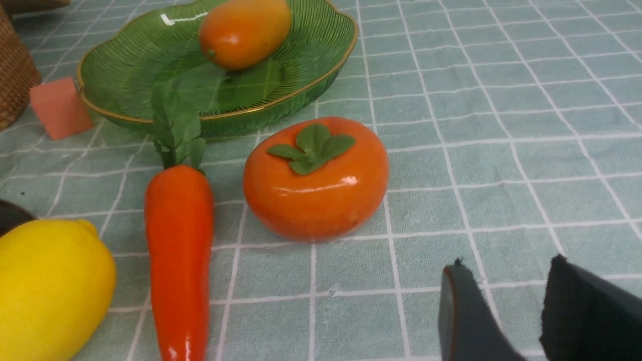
Moving the basket near (21, 76) over to the carrot near (179, 198) requires a horizontal shift in the frame to the right.
The persimmon near (317, 168), compared to the carrot near (179, 198), appears on the right side in the image.
The vertical direction in the picture that takes the basket near (21, 76) to the persimmon near (317, 168) is down.
Sliding the carrot near (179, 198) over to the basket near (21, 76) would move it in the image in this vertical direction: up.
Judged by distance to the camera, the basket near (21, 76) versus the carrot near (179, 198) is farther.
